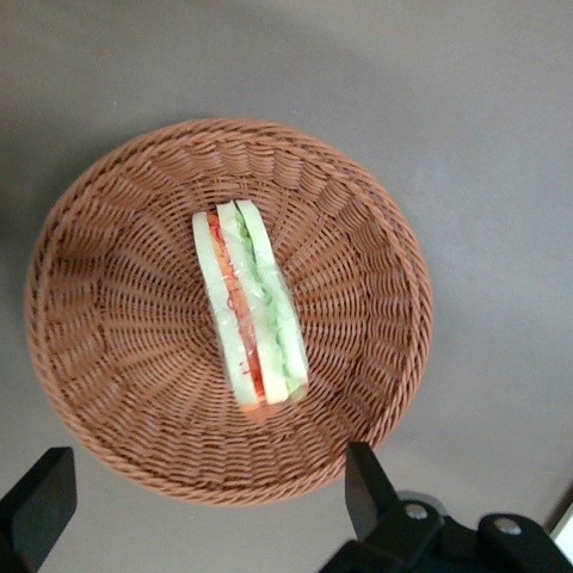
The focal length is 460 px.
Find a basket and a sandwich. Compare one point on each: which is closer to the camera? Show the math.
Basket: at (109, 358), depth ≈ 38.0 cm
Sandwich: at (251, 308), depth ≈ 28.6 cm
Compare the depths: 28.6 < 38.0
Closer: sandwich
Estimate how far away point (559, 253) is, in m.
0.384
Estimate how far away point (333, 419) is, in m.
0.386
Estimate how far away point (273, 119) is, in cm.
34.9
